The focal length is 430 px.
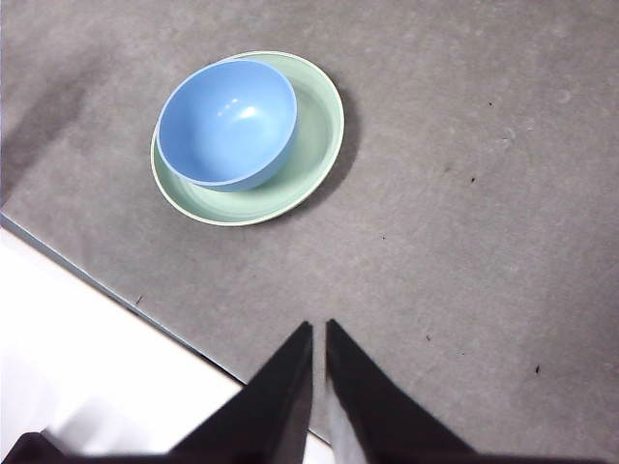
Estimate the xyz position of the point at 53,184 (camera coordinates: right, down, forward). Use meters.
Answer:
(-0.294, -0.052, 0.489)

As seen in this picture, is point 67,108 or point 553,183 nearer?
point 553,183

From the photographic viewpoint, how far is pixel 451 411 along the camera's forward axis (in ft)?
1.08

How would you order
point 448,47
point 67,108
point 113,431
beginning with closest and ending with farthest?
point 113,431, point 448,47, point 67,108

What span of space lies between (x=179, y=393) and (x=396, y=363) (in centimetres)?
18.6

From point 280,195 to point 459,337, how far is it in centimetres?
20.4

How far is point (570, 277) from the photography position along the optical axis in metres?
0.35

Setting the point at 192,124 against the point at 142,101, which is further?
the point at 142,101

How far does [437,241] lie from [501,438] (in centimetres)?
15.7

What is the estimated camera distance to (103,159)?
0.49 meters

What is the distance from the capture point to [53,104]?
1.754ft

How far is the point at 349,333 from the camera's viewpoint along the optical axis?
0.37 m

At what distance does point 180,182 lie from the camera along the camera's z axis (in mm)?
447

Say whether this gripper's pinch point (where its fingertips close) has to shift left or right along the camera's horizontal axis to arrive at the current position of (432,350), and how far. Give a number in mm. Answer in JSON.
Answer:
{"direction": "right", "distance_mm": 91}

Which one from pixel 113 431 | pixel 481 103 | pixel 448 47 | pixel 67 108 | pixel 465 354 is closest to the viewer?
pixel 465 354

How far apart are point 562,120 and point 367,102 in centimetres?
18.1

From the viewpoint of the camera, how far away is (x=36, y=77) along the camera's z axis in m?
0.56

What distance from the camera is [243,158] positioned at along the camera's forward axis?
17.28 inches

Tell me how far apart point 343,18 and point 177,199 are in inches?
10.80

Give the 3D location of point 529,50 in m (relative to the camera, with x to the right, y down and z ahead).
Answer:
(0.208, -0.177, 0.430)

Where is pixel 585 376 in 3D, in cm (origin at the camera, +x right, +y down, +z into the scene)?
(19.7, 10.7, 32.2)

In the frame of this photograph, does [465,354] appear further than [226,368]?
No

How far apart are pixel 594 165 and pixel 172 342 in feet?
1.31

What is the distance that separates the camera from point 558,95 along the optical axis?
0.41 m

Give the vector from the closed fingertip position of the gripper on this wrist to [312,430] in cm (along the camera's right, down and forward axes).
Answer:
(-0.4, 12.8, 22.2)

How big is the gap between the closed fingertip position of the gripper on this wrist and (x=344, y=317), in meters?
0.25

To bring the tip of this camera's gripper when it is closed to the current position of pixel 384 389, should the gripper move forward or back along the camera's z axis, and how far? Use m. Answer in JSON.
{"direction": "back", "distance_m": 0.039}
